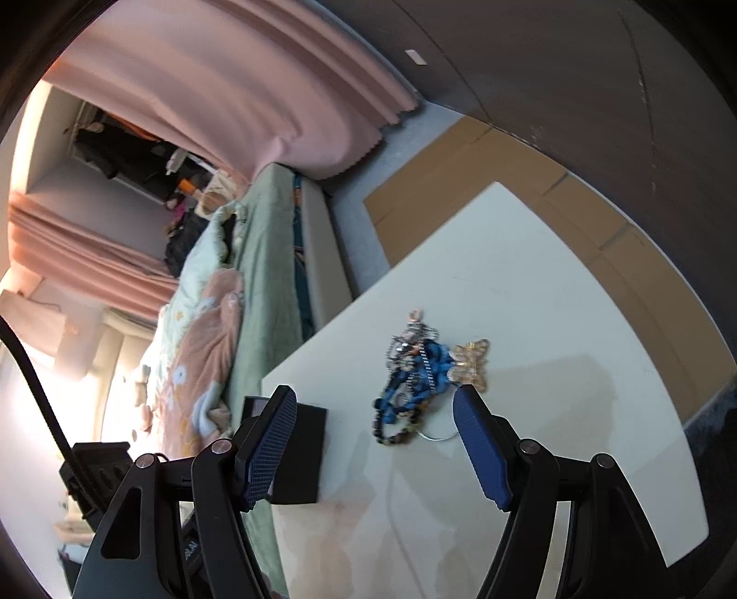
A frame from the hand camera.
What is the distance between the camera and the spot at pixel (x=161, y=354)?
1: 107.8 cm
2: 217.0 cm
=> 1
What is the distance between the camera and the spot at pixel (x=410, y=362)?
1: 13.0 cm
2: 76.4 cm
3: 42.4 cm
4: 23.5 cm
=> 4
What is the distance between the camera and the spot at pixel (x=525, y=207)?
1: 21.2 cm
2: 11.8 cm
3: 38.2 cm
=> 1
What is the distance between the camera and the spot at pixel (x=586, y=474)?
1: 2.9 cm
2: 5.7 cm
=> 2
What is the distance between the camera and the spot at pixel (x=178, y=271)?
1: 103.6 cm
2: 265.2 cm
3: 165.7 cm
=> 3
